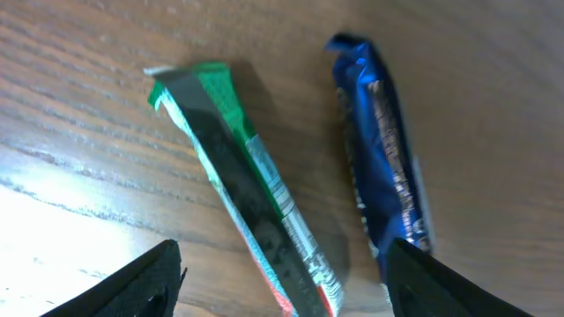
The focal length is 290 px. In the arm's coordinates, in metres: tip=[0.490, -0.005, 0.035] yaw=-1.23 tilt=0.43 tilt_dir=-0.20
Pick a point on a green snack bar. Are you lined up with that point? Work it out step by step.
Green snack bar: at (242, 185)
Where the gripper would land: (270, 245)
Offset right in the picture ~ -0.010 m
Offset up in the picture ~ 0.024 m
Picture right, in the arm's axes = (cos(yaw), sin(yaw)) = (cos(-1.23), sin(-1.23)) = (0.334, -0.942)
Picture up, in the arm's axes = (-sin(yaw), cos(yaw)) = (0.942, 0.334)
Move = offset right * picture right + offset up * picture up = -0.010 * (0.334, -0.942) + 0.024 * (0.942, 0.334) = (0.019, 0.017) m
Goal = tip + move = (0.490, -0.005) + (0.019, 0.017) = (0.509, 0.012) m
Distance to move = sqrt(0.019**2 + 0.017**2) = 0.025 m
Lined up (within 0.02 m)? 0.025 >= 0.02, so no
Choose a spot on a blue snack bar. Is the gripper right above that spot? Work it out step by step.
Blue snack bar: at (379, 167)
Where the gripper would land: (270, 245)
Offset right in the picture ~ 0.050 m
Offset up in the picture ~ 0.029 m
Picture right, in the arm's axes = (cos(yaw), sin(yaw)) = (cos(-1.23), sin(-1.23)) = (0.334, -0.942)
Picture up, in the arm's axes = (-sin(yaw), cos(yaw)) = (0.942, 0.334)
Move = offset right * picture right + offset up * picture up = 0.050 * (0.334, -0.942) + 0.029 * (0.942, 0.334) = (0.044, -0.037) m
Goal = tip + move = (0.490, -0.005) + (0.044, -0.037) = (0.534, -0.042) m
Distance to move = sqrt(0.044**2 + (-0.037)**2) = 0.057 m
Lined up (within 0.02 m)? 0.057 >= 0.02, so no
